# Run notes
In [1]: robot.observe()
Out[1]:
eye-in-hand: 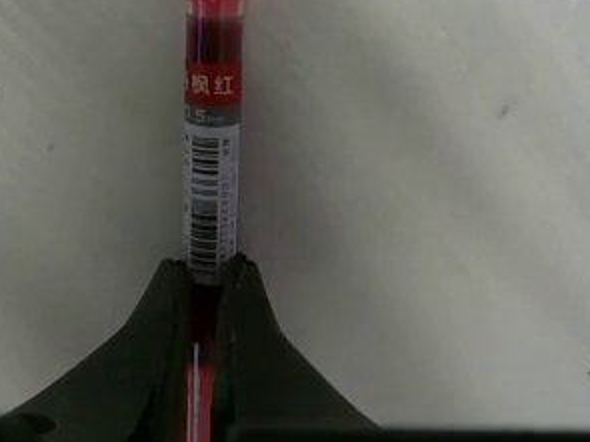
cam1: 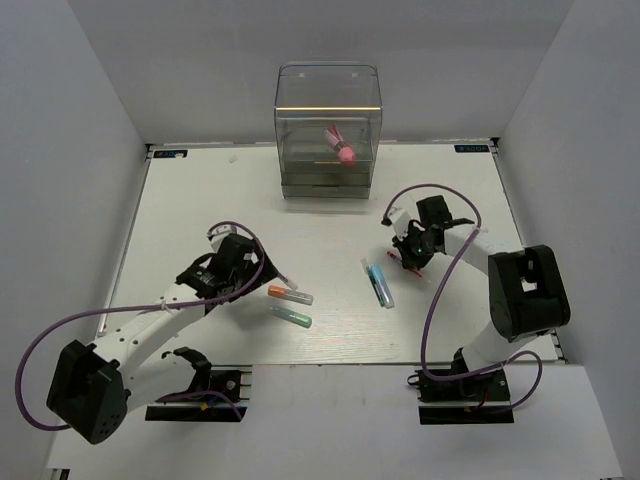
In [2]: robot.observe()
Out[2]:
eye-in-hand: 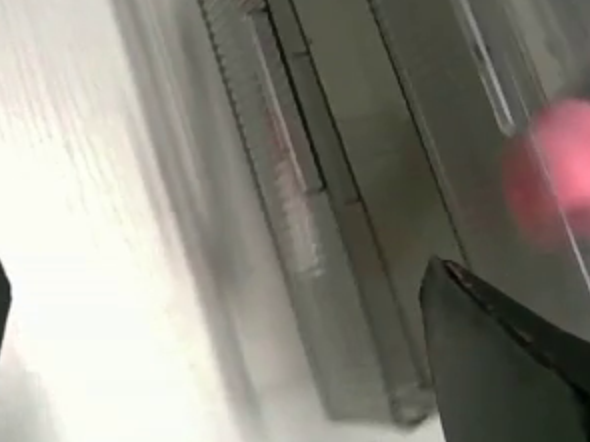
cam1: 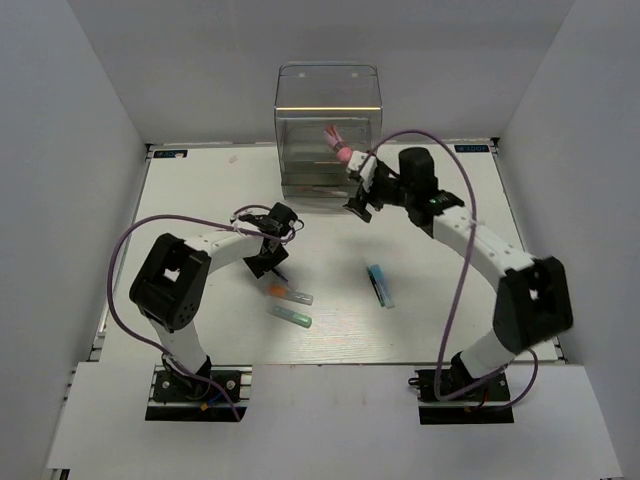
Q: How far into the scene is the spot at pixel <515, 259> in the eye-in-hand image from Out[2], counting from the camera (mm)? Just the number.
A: 247
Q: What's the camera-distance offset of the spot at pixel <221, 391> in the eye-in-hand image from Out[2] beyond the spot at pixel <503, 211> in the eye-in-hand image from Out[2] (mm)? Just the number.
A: 104
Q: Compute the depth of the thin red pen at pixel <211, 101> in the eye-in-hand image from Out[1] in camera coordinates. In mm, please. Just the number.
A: 126
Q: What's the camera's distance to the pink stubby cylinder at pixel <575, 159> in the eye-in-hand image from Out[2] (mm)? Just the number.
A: 259
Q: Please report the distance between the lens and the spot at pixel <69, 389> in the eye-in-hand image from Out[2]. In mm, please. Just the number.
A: 324
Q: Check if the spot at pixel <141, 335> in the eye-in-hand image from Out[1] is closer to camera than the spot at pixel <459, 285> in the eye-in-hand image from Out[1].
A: Yes.
